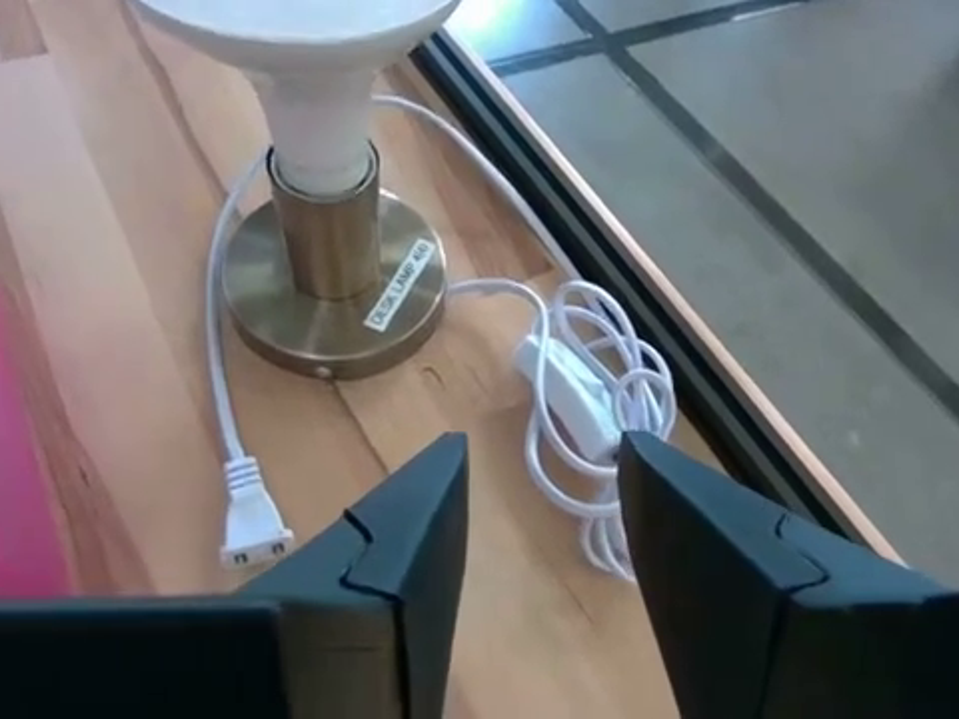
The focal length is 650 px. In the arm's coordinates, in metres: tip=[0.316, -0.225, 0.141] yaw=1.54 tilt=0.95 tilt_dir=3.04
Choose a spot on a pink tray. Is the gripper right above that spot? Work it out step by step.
Pink tray: pixel (30, 572)
Where the gripper would land: (482, 634)
Offset right in the picture: about -0.134 m
Offset up in the picture: about 0.005 m
Picture right, in the arm's axes = (cos(yaw), sin(yaw)) = (cos(1.54), sin(1.54)) = (0.031, 1.000)
Picture up, in the arm's axes = (-sin(yaw), cos(yaw)) = (-1.000, 0.031)
Move = offset right * picture right + offset up * picture up = -0.134 * (0.031, 1.000) + 0.005 * (-1.000, 0.031) = (-0.009, -0.134) m
New position = tip + move = (0.316, -0.225) + (-0.009, -0.134) = (0.307, -0.359) m
Distance to move = sqrt((-0.009)^2 + (-0.134)^2) = 0.134 m
Lined up (within 0.02 m)? 0.134 >= 0.02, so no
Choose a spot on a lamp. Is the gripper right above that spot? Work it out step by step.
Lamp: pixel (332, 270)
Where the gripper would land: (482, 634)
Offset right in the picture: about -0.065 m
Offset up in the picture: about 0.126 m
Picture right, in the arm's axes = (cos(yaw), sin(yaw)) = (cos(1.54), sin(1.54)) = (0.031, 1.000)
Picture up, in the arm's axes = (-sin(yaw), cos(yaw)) = (-1.000, 0.031)
Move = offset right * picture right + offset up * picture up = -0.065 * (0.031, 1.000) + 0.126 * (-1.000, 0.031) = (-0.128, -0.061) m
New position = tip + move = (0.316, -0.225) + (-0.128, -0.061) = (0.188, -0.286) m
Distance to move = sqrt((-0.128)^2 + (-0.061)^2) = 0.142 m
Lined up (within 0.02 m)? 0.142 >= 0.02, so no
